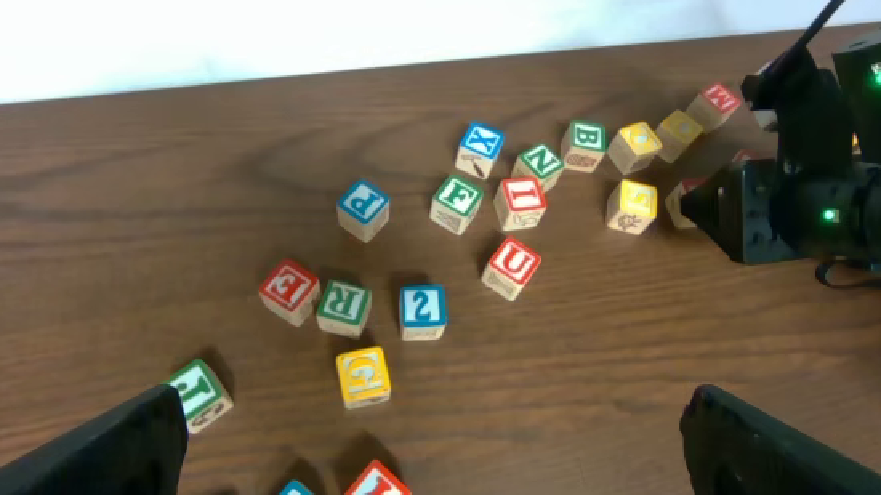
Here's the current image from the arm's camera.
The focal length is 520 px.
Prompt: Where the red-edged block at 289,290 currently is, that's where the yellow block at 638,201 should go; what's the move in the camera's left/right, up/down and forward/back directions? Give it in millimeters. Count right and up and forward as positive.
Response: (-260, -64, -63)

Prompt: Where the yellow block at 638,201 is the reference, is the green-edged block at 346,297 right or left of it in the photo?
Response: left

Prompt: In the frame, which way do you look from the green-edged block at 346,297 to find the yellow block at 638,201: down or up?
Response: up

